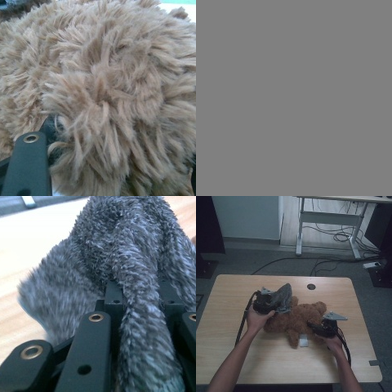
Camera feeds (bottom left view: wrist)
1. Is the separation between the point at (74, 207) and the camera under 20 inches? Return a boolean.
True
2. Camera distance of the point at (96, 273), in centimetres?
About 12.2 centimetres.
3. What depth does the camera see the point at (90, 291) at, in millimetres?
About 122 millimetres.
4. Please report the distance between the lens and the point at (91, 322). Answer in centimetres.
About 7.4 centimetres.
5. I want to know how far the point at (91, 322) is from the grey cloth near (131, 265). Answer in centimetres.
About 3.9 centimetres.
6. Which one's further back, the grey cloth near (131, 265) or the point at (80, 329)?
The grey cloth near (131, 265).
